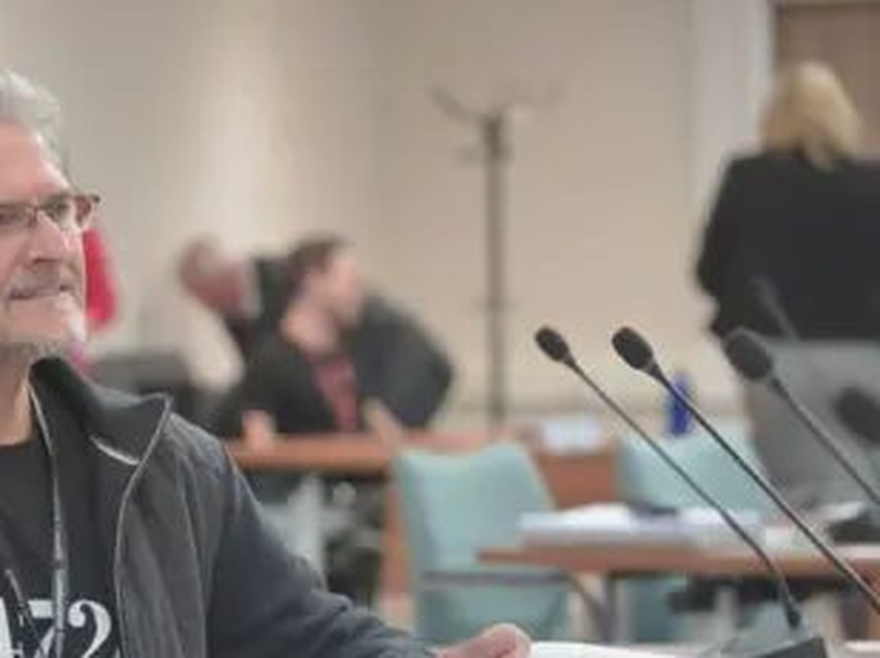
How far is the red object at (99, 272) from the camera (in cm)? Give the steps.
Edge pixels: (96, 227), (101, 329)
True span ≈ 29.5 cm
Span in pixels = sqrt((101 - 96)^2 + (329 - 227)^2) = 102 px
Focal length ≈ 4400 px
Distance from the camera = focal length * true span / span in pixels = 4400 * 29.5 / 102 = 1272.5 cm
